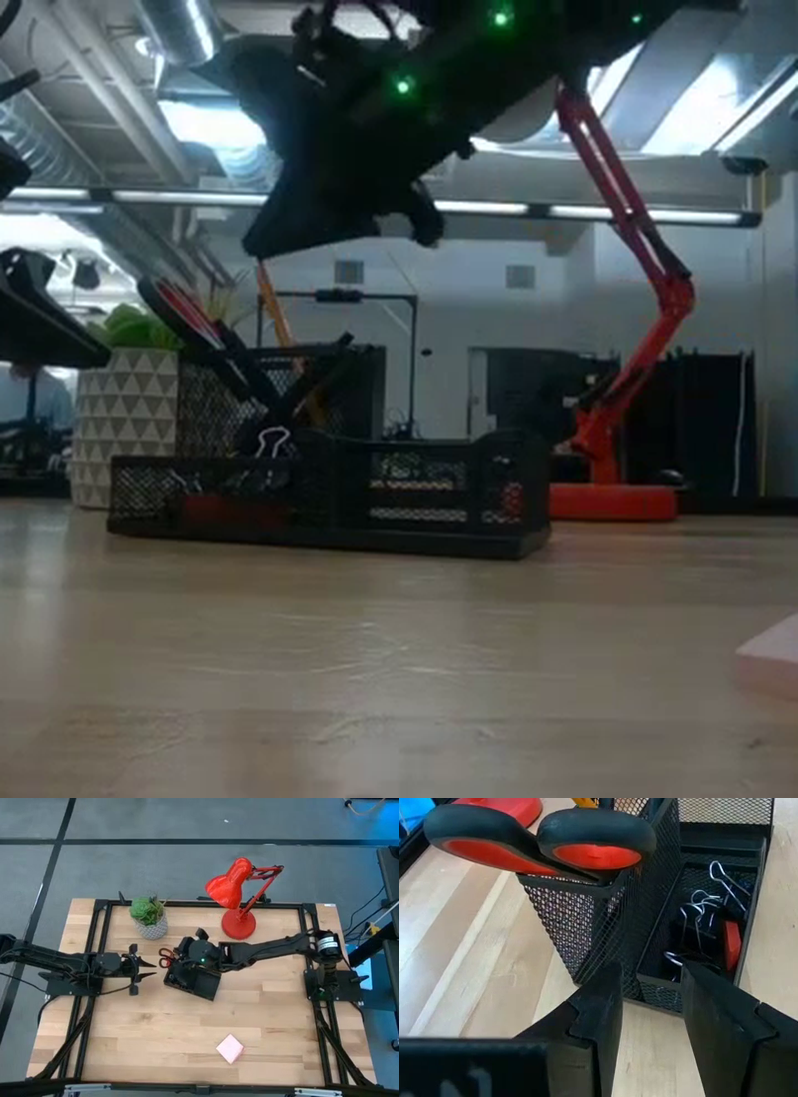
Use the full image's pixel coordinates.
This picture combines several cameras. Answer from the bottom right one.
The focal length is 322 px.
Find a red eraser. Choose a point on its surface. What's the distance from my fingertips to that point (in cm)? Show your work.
Where the fingertips would meet: at (651, 978), depth ≈ 11.0 cm
Red eraser: at (732, 944), depth ≈ 19.6 cm
Ahead = object depth - fingertip depth = 19.6 - 11.0 = 8.6 cm
Right of the fingertips ≈ 5.8 cm
Down from the fingertips ≈ -0.5 cm
Total distance = sqrt(ahead^2 + right^2 + down^2) = sqrt(8.6^2 + 5.8^2 + (-0.5)^2) = 10.4 cm
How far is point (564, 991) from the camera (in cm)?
22.0
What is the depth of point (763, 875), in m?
0.256
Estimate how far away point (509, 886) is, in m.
0.324
